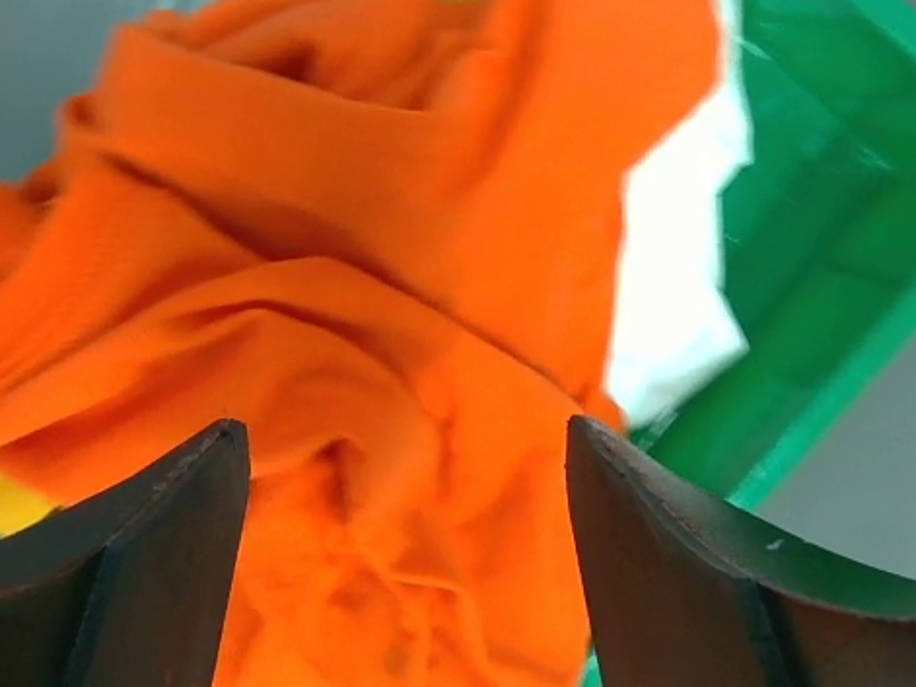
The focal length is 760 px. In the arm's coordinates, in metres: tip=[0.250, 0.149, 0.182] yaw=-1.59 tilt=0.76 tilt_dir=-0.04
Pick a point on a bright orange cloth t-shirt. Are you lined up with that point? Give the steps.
Bright orange cloth t-shirt: at (321, 218)
Spot straight below the gripper: (402, 399)
Gap right in the picture ≈ -0.018 m
Gap up in the picture ≈ 0.044 m
Picture right, in the arm's axes = (cos(yaw), sin(yaw)) = (cos(-1.59), sin(-1.59)) = (-0.019, -1.000)
Picture up, in the arm's axes = (-sin(yaw), cos(yaw)) = (1.000, -0.019)
Move = gap right * picture right + gap up * picture up = -0.018 * (-0.019, -1.000) + 0.044 * (1.000, -0.019) = (0.044, 0.017) m
New position = tip + move = (0.250, 0.149) + (0.044, 0.017) = (0.294, 0.166) m
Length of the move = sqrt(0.044^2 + 0.017^2) = 0.047 m
Lined up (within 0.02 m)? 0.047 >= 0.02, so no
